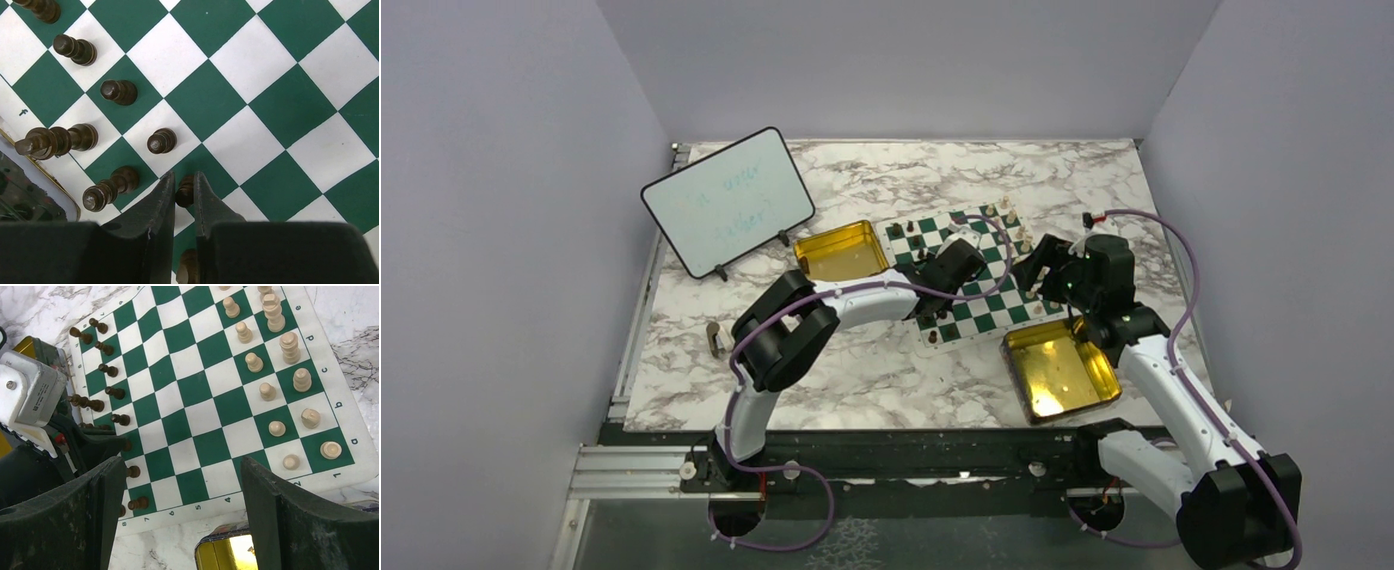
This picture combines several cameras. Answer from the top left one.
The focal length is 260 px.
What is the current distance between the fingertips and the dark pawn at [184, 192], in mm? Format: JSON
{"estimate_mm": 11}
